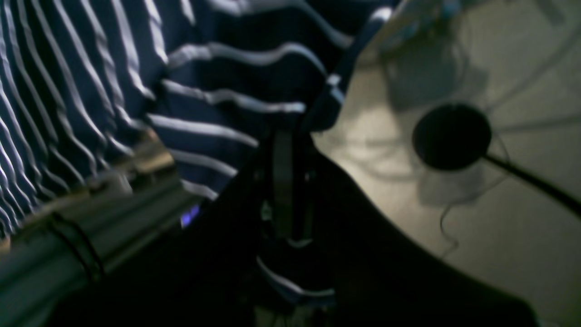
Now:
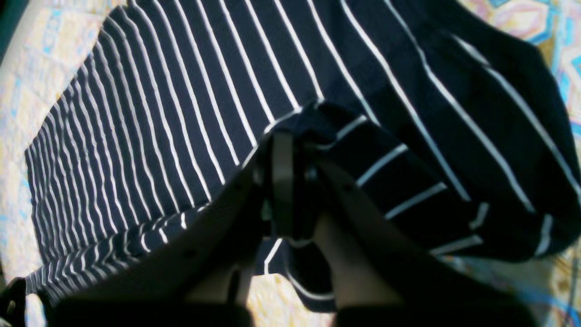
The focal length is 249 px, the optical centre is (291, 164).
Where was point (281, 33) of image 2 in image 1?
out of view
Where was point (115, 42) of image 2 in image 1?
out of view
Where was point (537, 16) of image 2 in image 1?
out of view
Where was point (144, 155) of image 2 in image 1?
out of view
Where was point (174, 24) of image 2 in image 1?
out of view
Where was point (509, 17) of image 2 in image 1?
out of view
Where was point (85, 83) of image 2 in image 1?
out of view
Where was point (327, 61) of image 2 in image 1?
out of view
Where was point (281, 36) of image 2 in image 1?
out of view
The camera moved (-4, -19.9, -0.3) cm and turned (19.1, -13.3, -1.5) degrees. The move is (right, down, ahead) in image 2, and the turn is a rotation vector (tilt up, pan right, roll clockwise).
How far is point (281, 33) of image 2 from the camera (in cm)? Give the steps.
In image 1: out of view, so can't triangulate
Estimated depth ≈ 22.9 cm
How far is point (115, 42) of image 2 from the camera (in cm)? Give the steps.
In image 1: out of view, so can't triangulate
Estimated depth ≈ 35.6 cm
